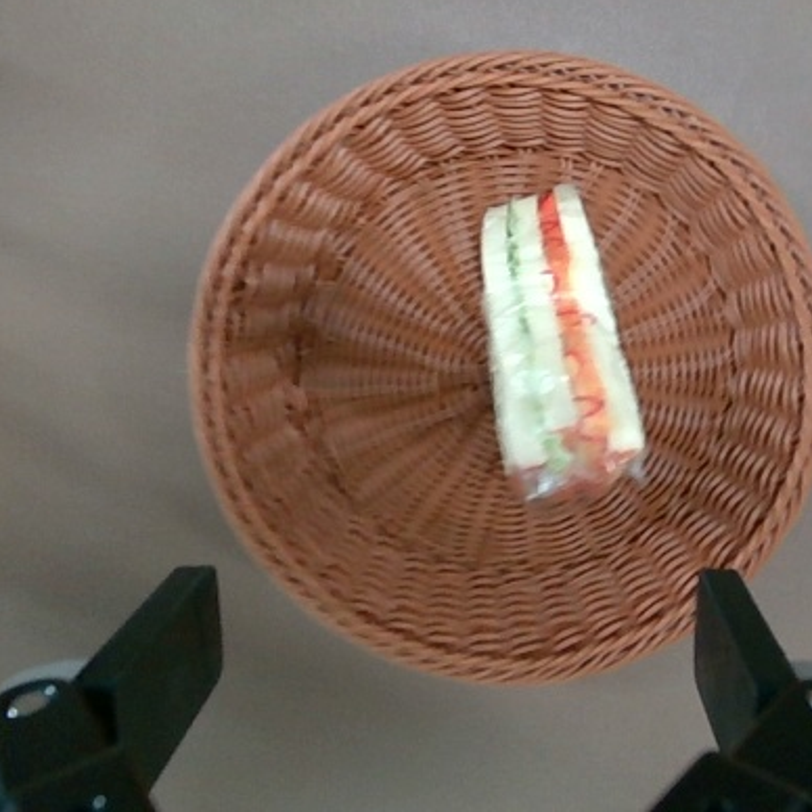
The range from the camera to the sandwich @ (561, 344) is 31.8 cm.
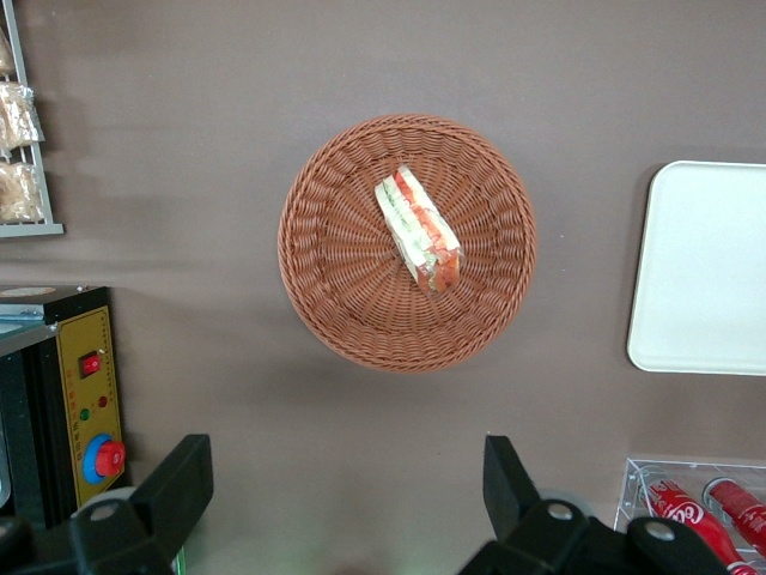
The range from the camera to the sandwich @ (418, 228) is 47.0 cm.
